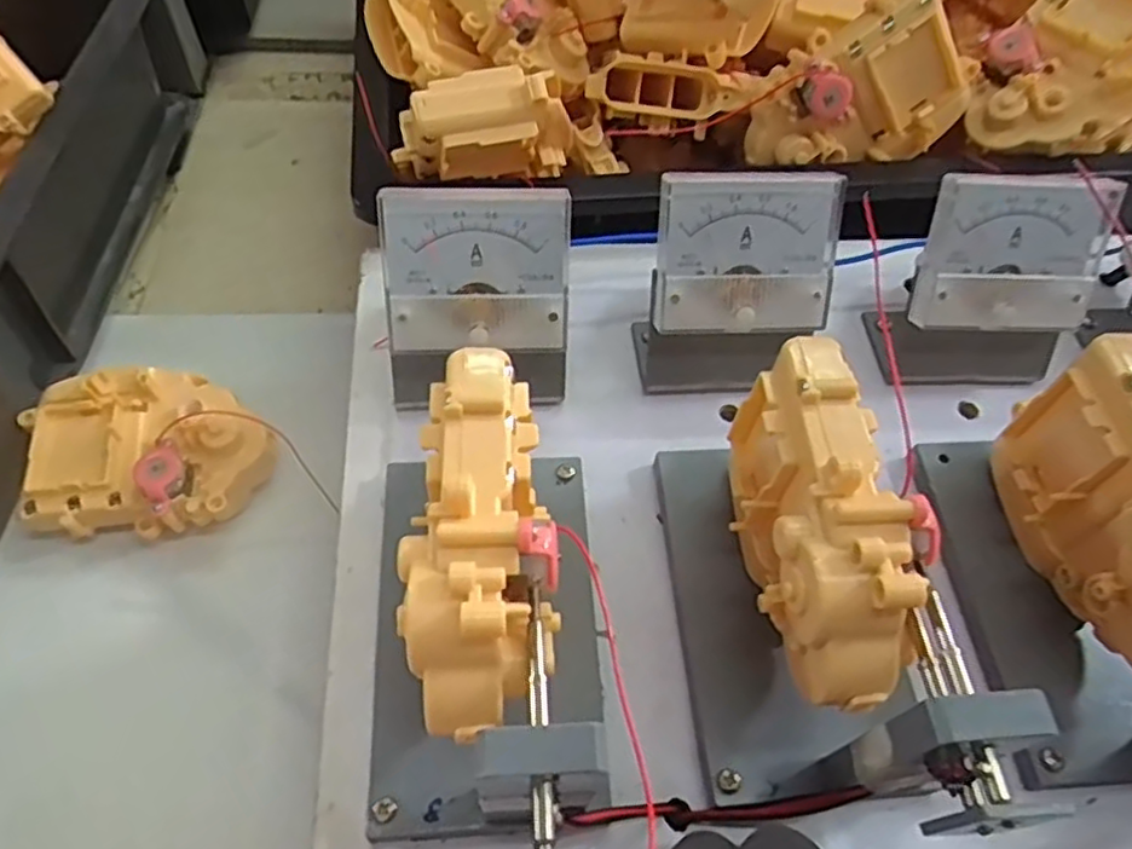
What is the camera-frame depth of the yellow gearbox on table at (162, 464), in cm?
34.4
